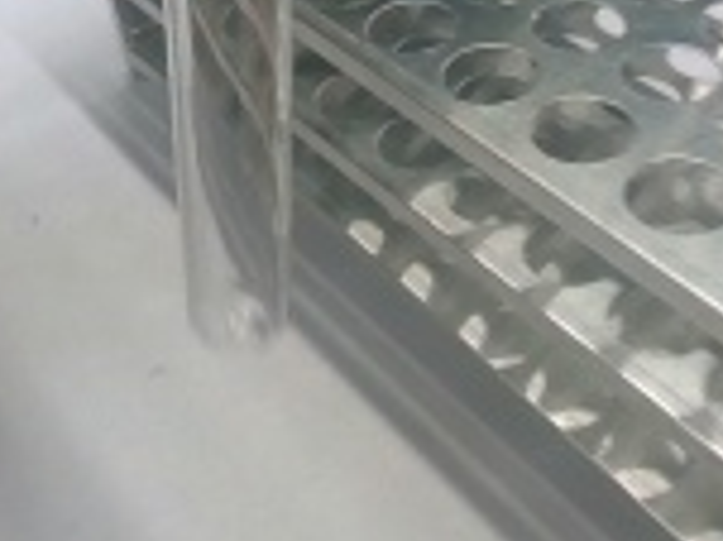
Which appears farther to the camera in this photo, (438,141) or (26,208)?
(26,208)

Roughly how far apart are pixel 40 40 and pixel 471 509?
22.8 cm

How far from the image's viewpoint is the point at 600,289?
18.4 centimetres

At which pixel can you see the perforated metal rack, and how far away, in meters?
(553, 107), 0.192 meters

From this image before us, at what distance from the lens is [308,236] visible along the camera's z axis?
277 millimetres

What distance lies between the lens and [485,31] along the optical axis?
8.26 inches

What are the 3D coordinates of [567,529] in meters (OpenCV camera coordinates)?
(0.042, 0.053, 0.214)

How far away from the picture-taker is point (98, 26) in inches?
14.02

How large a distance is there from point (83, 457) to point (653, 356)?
5.05 inches

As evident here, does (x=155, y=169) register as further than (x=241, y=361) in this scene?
Yes

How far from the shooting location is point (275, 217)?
0.420 ft

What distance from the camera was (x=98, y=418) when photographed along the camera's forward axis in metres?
0.24

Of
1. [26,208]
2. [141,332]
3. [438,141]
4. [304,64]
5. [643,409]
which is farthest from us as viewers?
[26,208]

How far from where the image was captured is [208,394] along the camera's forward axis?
0.24m

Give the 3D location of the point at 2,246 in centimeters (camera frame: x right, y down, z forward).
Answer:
(-10.0, -0.7, 28.4)

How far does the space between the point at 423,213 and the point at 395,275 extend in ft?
0.08

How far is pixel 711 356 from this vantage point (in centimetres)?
16.7

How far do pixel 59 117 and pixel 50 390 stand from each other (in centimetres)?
10.9
